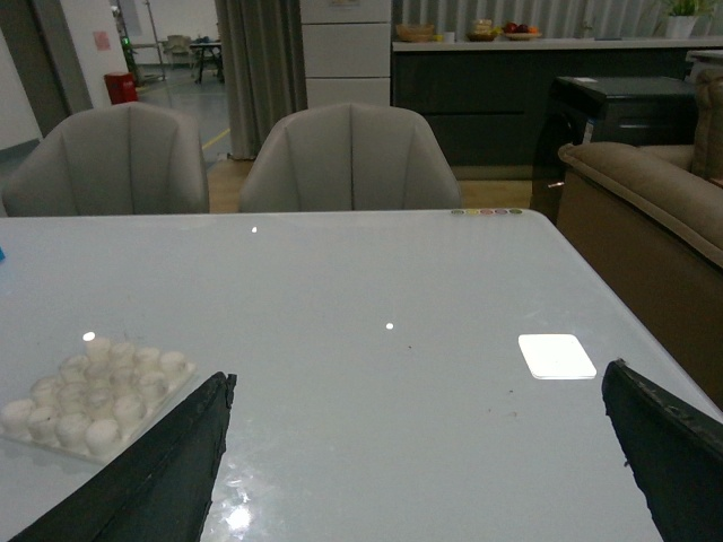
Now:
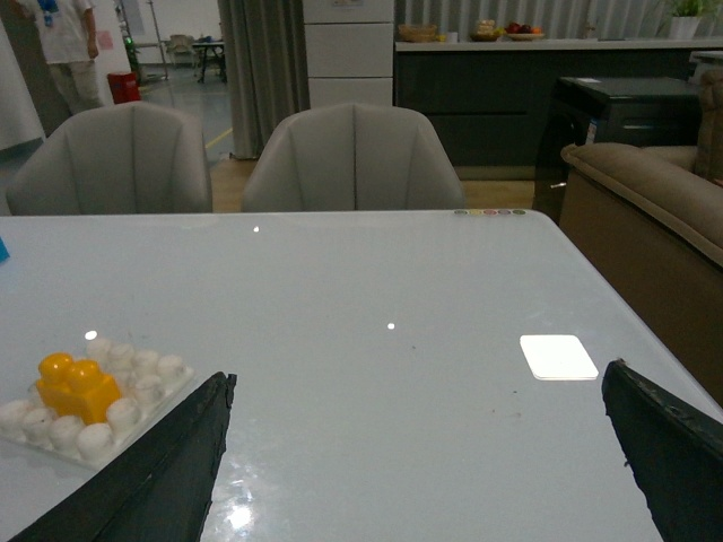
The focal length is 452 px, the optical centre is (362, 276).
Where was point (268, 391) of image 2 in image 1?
[266, 391]
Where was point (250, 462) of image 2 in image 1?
[246, 462]
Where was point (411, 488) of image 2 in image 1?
[409, 487]
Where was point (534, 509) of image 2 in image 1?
[532, 508]
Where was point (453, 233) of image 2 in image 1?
[450, 232]
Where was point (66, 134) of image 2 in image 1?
[62, 135]
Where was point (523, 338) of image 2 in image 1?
[521, 337]
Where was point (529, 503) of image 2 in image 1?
[526, 501]
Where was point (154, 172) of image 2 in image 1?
[151, 172]
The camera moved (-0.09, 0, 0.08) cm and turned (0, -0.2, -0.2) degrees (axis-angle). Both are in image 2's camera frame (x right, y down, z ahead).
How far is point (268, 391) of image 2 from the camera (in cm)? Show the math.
Match in image 1: (266, 391)
Lens distortion: small
Without the rotation = (266, 391) rotated by (0, 0.2, 0.2) degrees = (267, 391)
Parallax in x = 267 - 268 = -1 px, too small to triangulate
Depth: about 46.1 cm
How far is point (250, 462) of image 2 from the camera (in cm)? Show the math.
Match in image 1: (246, 462)
Lens distortion: small
Without the rotation = (246, 462) rotated by (0, 0.2, 0.2) degrees = (247, 461)
Parallax in x = 247 - 250 = -3 px, too small to triangulate
Depth: about 38.8 cm
